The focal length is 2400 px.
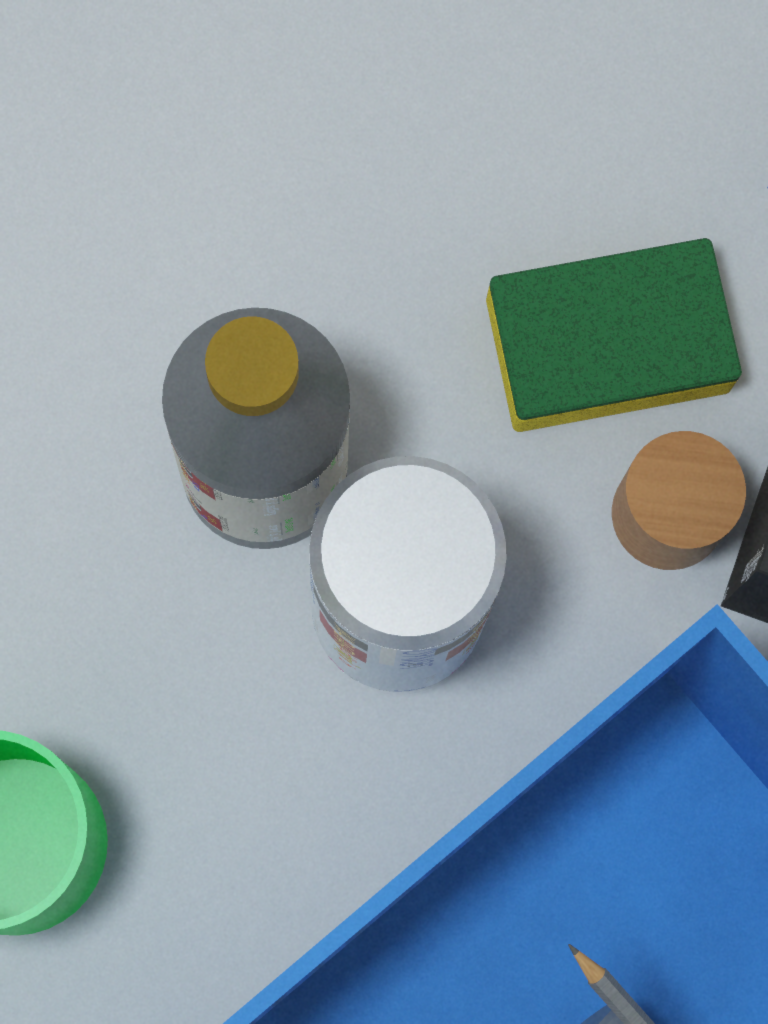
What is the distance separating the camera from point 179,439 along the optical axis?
812mm

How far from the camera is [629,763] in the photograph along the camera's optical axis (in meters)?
0.906

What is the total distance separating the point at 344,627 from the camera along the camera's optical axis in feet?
2.621

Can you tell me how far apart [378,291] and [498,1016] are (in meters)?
0.282

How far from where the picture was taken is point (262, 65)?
0.960m

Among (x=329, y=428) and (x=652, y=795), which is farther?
(x=652, y=795)

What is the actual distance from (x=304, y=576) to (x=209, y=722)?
0.067 m

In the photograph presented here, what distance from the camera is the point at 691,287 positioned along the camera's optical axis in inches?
36.14

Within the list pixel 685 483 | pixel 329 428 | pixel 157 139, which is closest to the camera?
pixel 329 428

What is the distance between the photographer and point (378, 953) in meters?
0.890

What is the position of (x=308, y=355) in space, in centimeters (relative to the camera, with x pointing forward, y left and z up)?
(80.3, 2.5, 5.2)

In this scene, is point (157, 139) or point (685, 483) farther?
point (157, 139)

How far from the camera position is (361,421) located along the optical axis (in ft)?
3.059

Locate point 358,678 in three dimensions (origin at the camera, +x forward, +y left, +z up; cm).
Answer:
(89.8, 1.0, -6.2)

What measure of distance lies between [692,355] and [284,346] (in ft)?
0.672

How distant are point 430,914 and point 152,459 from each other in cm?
20.4

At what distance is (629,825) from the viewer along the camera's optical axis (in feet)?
2.956
